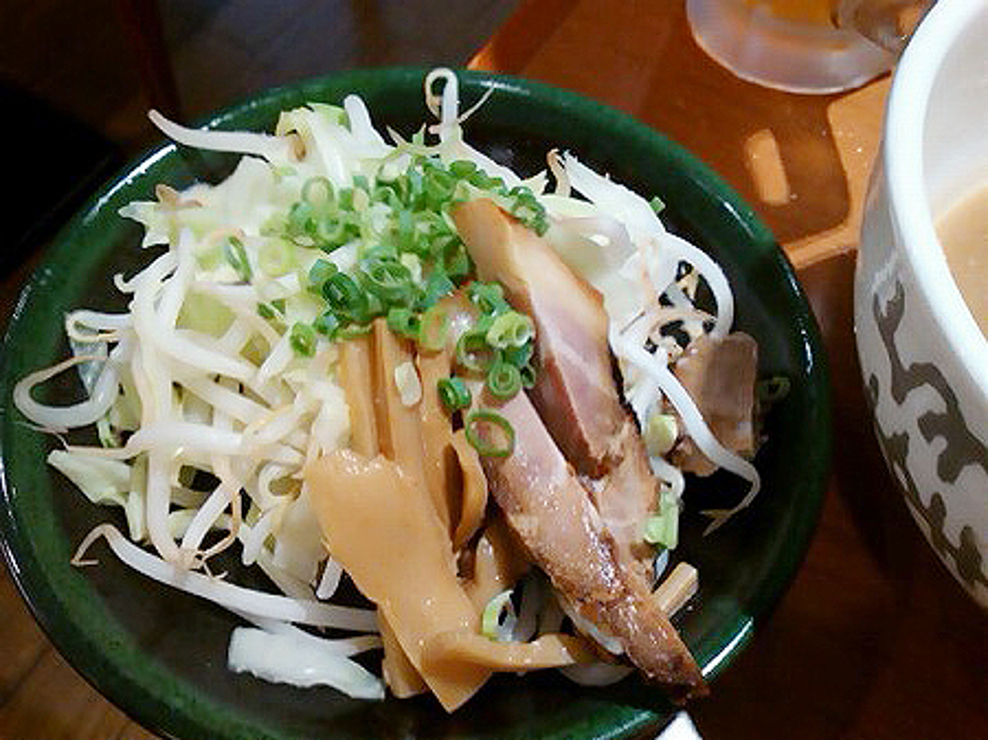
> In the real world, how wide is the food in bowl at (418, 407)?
around 0.160m
